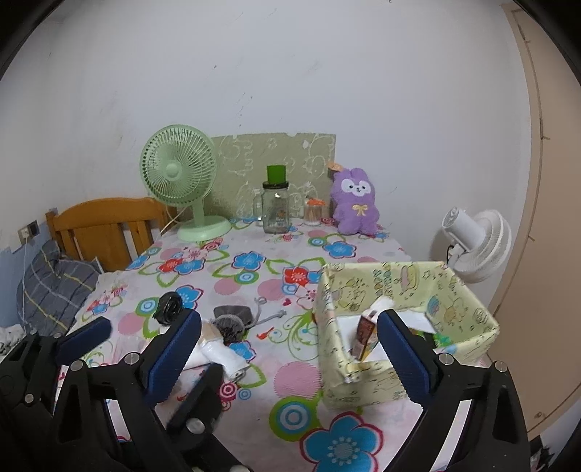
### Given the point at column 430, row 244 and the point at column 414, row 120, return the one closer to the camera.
The point at column 414, row 120.

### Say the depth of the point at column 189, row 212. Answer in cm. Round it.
75 cm.

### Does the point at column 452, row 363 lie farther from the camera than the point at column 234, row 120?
No.

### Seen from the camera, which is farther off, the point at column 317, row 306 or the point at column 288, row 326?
The point at column 288, row 326.

